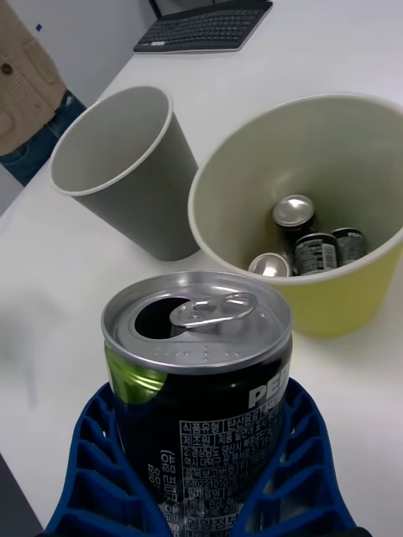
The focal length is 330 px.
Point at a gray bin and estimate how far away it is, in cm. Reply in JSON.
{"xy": [138, 210], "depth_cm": 46.1}
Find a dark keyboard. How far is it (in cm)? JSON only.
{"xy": [206, 26], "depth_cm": 92.6}
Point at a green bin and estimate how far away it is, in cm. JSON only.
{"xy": [361, 294], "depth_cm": 29.0}
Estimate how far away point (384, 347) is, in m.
0.40
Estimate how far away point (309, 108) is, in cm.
33.2
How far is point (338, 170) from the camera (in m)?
0.38
